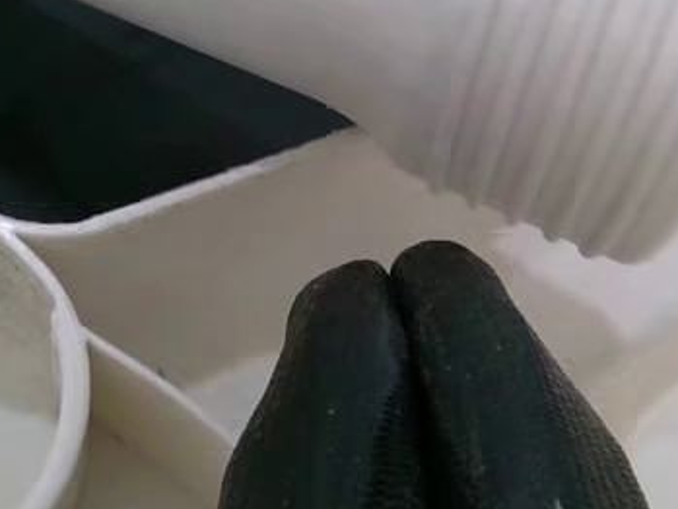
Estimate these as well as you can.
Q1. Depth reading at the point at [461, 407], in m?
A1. 0.066 m.

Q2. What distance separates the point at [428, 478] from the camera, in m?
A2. 0.067 m.

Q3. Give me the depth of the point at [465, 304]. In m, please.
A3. 0.076 m.

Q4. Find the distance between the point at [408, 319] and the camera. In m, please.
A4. 0.078 m.

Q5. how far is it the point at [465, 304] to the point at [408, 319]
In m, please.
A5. 0.006 m.

